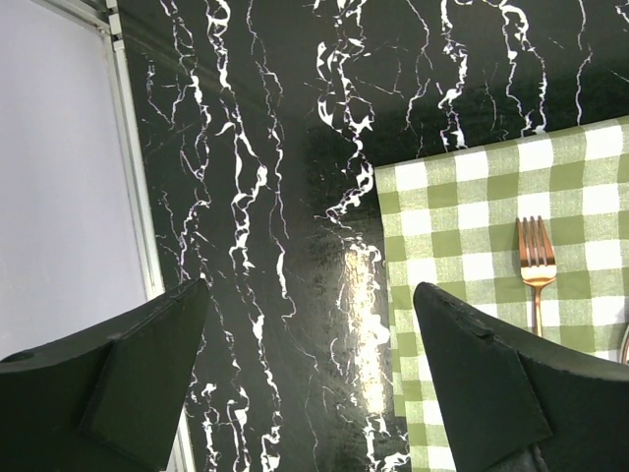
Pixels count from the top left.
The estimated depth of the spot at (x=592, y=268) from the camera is 32.4 cm.
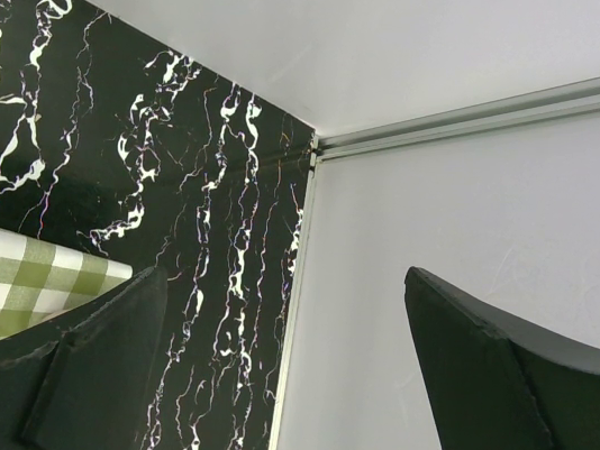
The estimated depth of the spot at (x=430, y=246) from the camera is 56.3 cm.
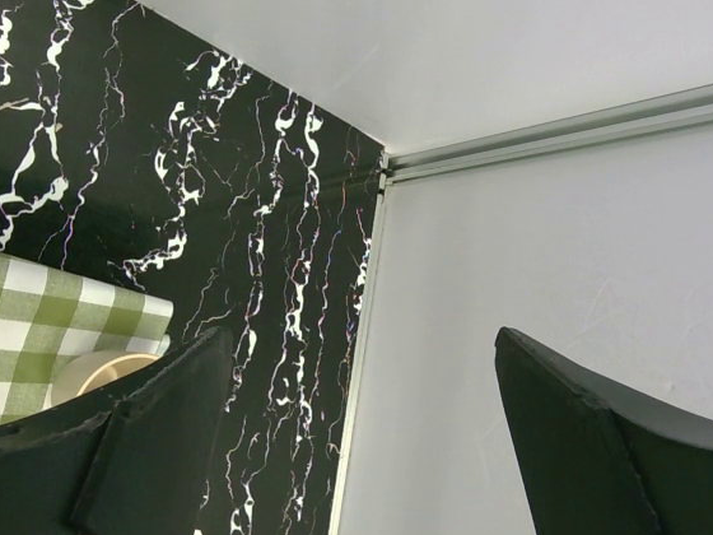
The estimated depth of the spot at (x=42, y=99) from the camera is 39.7 cm.
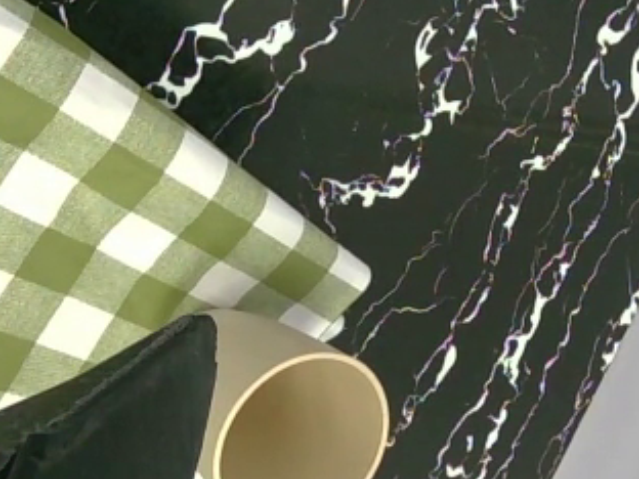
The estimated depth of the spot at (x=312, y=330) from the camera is 43.4 cm.
